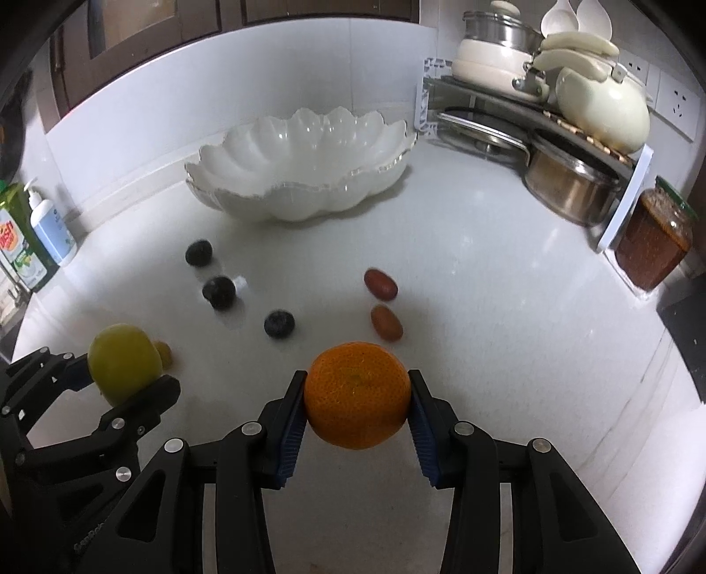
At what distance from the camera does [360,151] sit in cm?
34.9

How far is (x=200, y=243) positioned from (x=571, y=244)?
42.9 centimetres

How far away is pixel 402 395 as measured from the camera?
9.5 cm

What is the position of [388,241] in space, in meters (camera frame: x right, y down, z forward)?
(0.030, -0.058, 0.254)

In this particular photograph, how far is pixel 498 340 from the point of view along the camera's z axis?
0.614 ft

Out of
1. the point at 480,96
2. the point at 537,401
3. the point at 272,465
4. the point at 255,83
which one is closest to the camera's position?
the point at 272,465

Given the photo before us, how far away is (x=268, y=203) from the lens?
210 millimetres

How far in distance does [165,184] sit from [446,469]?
21.51 inches

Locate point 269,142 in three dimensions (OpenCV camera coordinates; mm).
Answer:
(-136, -249, 355)

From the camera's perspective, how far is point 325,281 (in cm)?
22.5

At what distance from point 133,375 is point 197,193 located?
19.9cm

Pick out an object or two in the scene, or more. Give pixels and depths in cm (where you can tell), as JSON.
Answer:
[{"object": "cream kettle", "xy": [600, 110]}, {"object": "empty white scalloped bowl", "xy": [300, 176], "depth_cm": 33.0}]

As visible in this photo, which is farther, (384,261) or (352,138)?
(352,138)

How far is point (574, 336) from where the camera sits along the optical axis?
185 millimetres

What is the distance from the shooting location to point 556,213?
0.990 ft

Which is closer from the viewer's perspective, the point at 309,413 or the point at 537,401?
the point at 309,413

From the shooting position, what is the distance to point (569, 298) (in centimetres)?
21.0

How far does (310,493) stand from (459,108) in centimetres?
65.0
